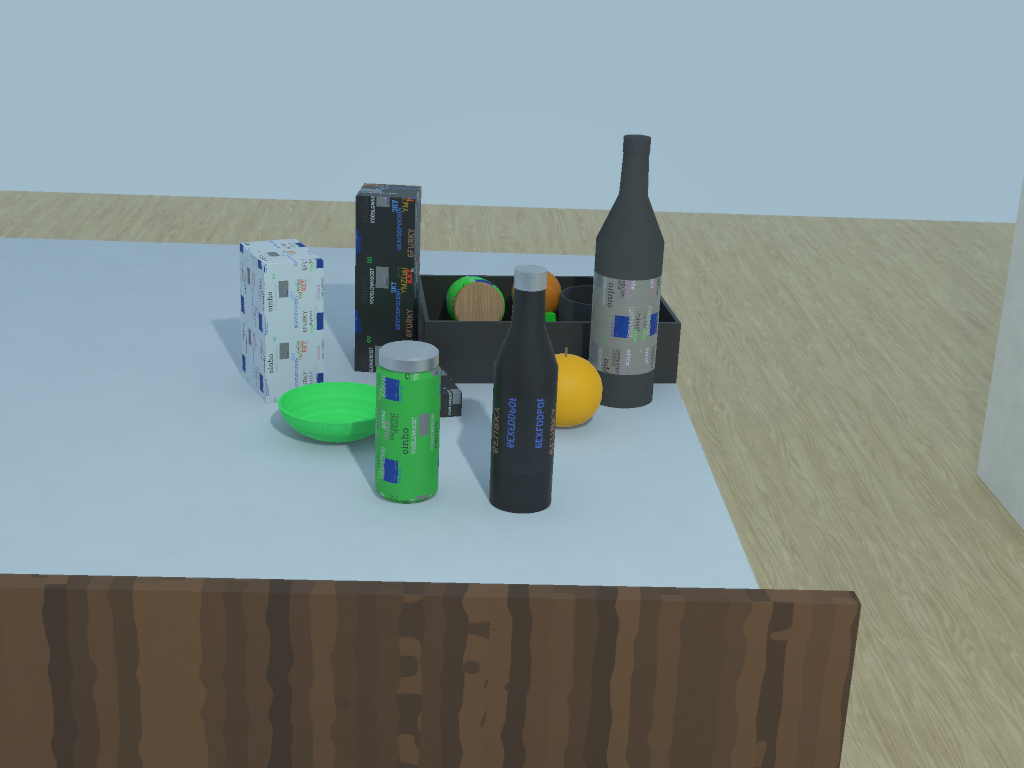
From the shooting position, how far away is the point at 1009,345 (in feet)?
11.39

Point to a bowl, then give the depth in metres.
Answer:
(331, 409), 1.634 metres

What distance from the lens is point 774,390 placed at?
164.77 inches

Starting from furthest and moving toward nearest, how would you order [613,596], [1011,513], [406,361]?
[1011,513], [406,361], [613,596]

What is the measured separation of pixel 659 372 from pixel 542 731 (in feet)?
2.60

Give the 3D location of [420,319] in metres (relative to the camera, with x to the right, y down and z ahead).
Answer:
(-0.111, -0.078, 1.820)

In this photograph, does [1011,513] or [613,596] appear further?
[1011,513]

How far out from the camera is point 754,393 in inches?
163.58

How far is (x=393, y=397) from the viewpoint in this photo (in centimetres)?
139.3

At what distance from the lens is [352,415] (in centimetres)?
163.0

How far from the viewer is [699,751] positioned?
1.06m

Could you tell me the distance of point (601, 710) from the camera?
1.05 meters

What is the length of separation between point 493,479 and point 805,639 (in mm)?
460

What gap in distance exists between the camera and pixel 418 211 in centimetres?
175.4

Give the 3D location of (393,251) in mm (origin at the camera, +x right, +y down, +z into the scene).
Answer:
(-136, -152, 1731)

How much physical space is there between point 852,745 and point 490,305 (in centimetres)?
118.0

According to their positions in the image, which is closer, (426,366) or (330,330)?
(426,366)

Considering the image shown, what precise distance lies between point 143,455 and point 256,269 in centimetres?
25.2
